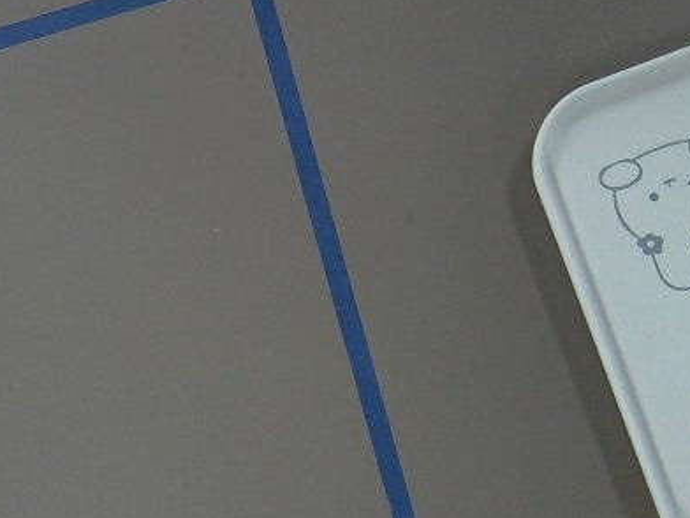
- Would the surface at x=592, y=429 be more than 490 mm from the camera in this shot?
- nope
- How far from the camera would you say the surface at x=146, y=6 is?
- about 36.9 cm
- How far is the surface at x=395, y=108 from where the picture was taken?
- about 37.3 cm
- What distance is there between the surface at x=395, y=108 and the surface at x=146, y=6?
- about 12.2 cm
